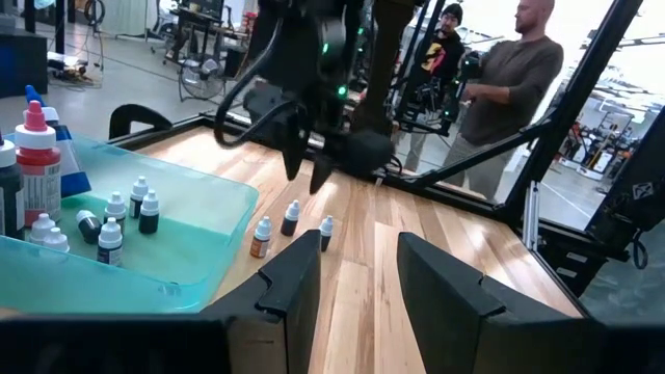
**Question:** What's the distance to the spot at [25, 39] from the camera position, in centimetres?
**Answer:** 263.3

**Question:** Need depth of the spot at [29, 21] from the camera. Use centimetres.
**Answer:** 319.2

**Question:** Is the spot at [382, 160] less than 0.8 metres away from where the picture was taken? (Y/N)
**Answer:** Y

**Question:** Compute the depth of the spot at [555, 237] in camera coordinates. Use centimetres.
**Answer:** 77.1

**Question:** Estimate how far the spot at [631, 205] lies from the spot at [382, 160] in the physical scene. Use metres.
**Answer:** 0.724

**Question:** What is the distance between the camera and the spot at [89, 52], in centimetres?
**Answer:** 410.2

